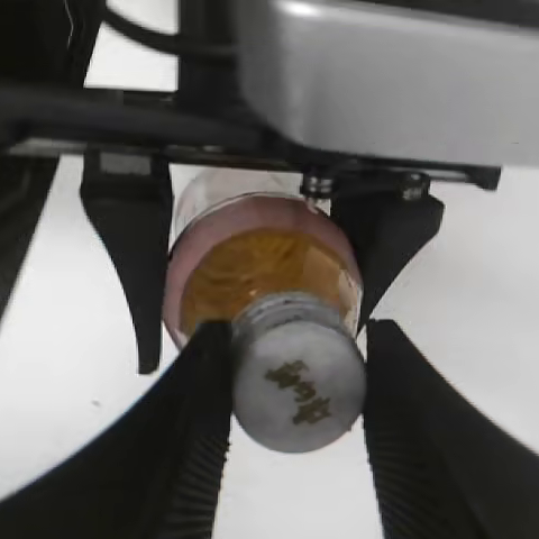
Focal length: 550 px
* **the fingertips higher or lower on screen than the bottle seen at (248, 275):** lower
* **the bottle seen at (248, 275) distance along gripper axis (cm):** 3
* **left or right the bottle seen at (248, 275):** left
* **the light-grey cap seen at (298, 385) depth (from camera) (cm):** 11
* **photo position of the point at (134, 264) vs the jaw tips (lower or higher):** higher
